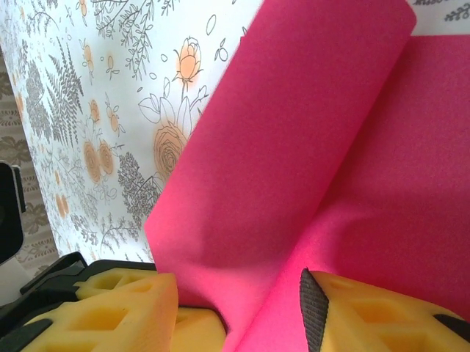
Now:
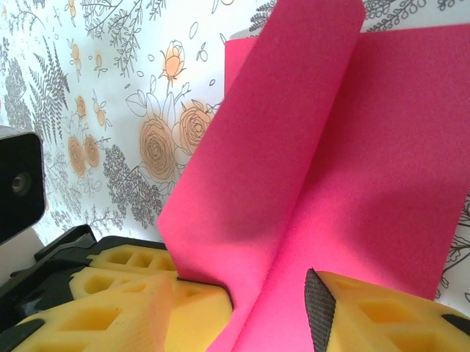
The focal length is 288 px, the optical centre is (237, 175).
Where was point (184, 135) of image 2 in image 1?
hidden
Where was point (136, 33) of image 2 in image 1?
[147, 30]
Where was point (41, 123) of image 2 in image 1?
[58, 126]
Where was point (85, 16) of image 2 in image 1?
[96, 14]
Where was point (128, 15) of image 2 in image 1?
[139, 10]
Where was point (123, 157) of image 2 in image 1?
[136, 165]
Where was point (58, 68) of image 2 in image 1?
[72, 70]
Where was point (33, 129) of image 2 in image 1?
[51, 133]
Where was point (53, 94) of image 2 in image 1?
[69, 98]
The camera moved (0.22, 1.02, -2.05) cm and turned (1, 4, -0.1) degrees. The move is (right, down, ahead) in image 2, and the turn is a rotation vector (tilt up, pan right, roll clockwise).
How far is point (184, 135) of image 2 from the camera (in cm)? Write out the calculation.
In image 1: hidden, so can't triangulate
Depth by eye: about 15.9 cm
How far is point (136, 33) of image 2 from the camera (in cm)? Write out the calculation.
In image 1: (147, 30)
Lens distortion: small
With the camera's turn undone = (147, 30) rotated by (-1, -4, 0.1) degrees = (126, 33)
Parallax in x = 126 - 136 = -10 px
Pixels from centre = 126 - 237 = -111 px
Depth = (focal length * move right - pixels from centre * move ahead) / parallax = (288 * 0.22 - (-111) * (-2.05)) / (-10) = (63.36 - 227.55) / (-10) = -164.19 / (-10) = 16.4 cm
